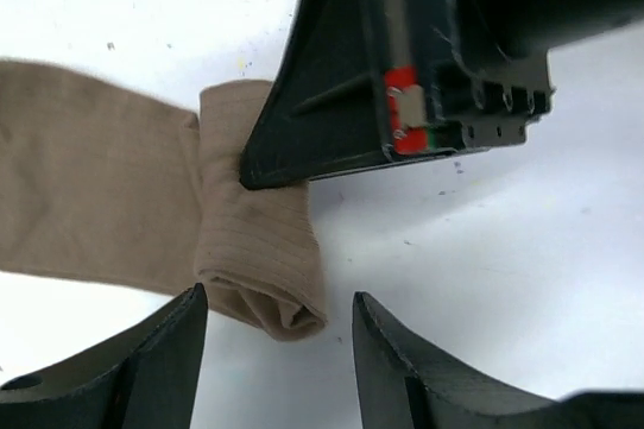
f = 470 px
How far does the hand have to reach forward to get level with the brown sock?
6 centimetres
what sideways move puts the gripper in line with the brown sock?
left: 9 centimetres
